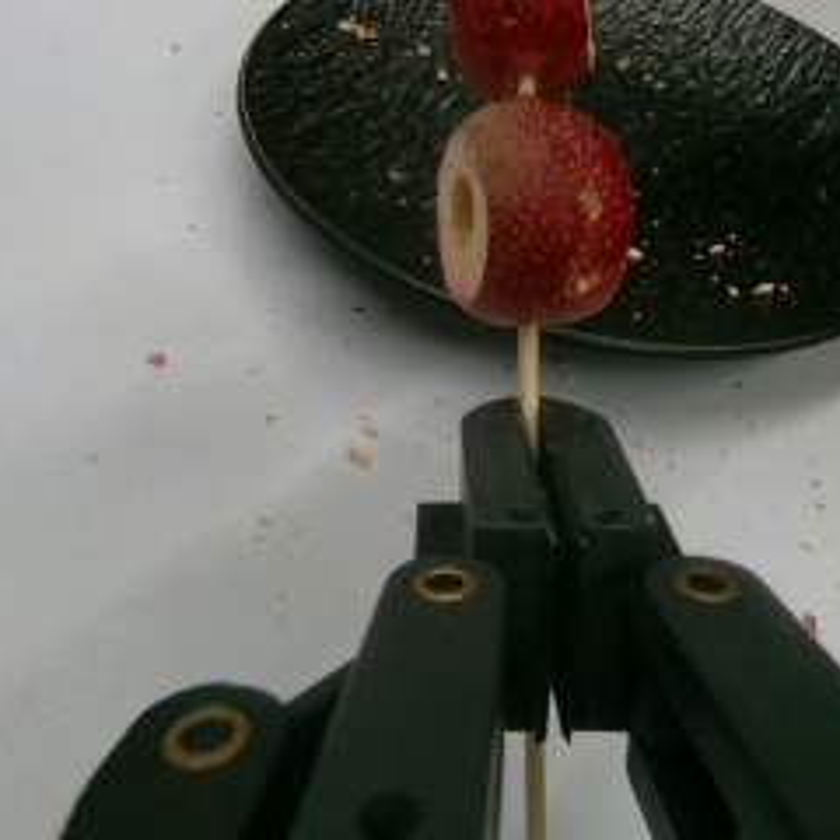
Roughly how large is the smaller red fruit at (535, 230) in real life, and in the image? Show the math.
True span ~ 2.4 cm
Edges: (535, 99), (535, 320)
Span in pixels = 320 - 99 = 221 px
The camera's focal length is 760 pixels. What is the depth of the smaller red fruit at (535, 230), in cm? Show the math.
Depth = focal length * true span / span in pixels = 760 * 2.4 / 221 = 8.3 cm
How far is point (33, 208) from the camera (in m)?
0.205
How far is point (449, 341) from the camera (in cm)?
19.1
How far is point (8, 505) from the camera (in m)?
0.151
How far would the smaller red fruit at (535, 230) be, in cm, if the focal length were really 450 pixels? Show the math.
Depth = focal length * true span / span in pixels = 450 * 2.4 / 221 = 4.9 cm
